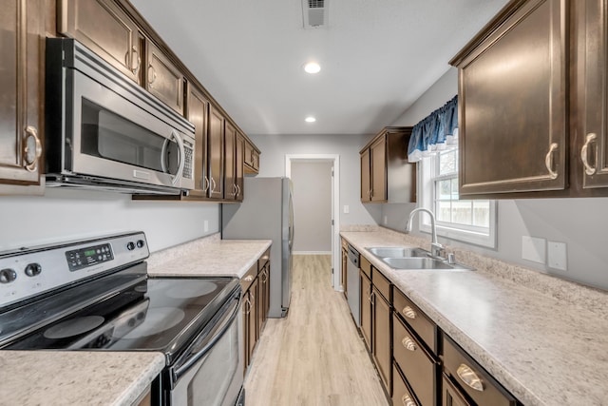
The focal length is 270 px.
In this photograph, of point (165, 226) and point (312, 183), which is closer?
point (165, 226)

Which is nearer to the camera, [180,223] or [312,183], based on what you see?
[180,223]

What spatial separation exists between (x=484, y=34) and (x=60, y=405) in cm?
187

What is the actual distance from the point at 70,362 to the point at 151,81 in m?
1.18

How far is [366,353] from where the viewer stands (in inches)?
95.0

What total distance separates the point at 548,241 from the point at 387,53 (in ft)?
5.11

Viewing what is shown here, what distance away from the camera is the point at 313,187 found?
6.96m

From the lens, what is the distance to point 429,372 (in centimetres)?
116

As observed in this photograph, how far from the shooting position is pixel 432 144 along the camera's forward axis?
228cm

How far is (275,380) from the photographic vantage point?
204 centimetres

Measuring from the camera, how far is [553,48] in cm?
90

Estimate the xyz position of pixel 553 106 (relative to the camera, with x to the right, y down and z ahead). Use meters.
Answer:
(0.82, -0.32, 0.89)

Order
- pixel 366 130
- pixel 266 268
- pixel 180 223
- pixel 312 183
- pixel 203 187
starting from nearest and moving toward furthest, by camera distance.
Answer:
1. pixel 203 187
2. pixel 180 223
3. pixel 266 268
4. pixel 366 130
5. pixel 312 183

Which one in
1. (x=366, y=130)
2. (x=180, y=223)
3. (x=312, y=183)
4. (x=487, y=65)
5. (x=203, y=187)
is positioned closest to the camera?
(x=487, y=65)

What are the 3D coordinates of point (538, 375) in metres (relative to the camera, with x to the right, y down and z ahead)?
(0.58, 0.43, 0.68)

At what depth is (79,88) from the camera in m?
0.80

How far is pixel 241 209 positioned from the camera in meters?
3.15

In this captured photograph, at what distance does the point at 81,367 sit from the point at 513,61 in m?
1.73

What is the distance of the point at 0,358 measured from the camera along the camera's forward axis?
70cm

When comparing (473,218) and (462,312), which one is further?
(473,218)

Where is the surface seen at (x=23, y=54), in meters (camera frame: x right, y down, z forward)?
(-0.72, -0.38, 0.70)

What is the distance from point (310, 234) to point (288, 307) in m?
3.69

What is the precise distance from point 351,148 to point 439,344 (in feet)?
11.4
